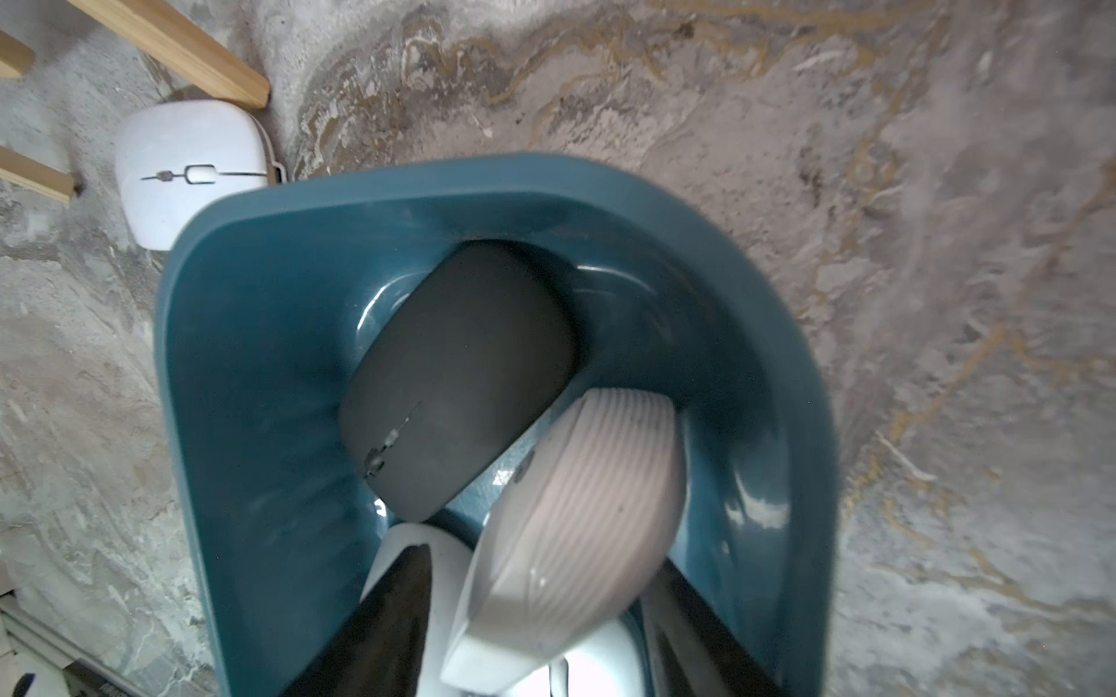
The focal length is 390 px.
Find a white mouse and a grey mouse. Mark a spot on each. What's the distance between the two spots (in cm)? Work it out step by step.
White mouse: at (195, 153), depth ≈ 15.9 cm
Grey mouse: at (467, 366), depth ≈ 12.8 cm
Difference across the image ≈ 14.1 cm
Depth difference = 15.9 - 12.8 = 3.1 cm
Distance = √(difference across the image² + depth difference²) = √(14.1² + 3.1²) = 14.4 cm
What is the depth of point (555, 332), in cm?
12.0
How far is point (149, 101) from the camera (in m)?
0.203
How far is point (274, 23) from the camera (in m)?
0.161
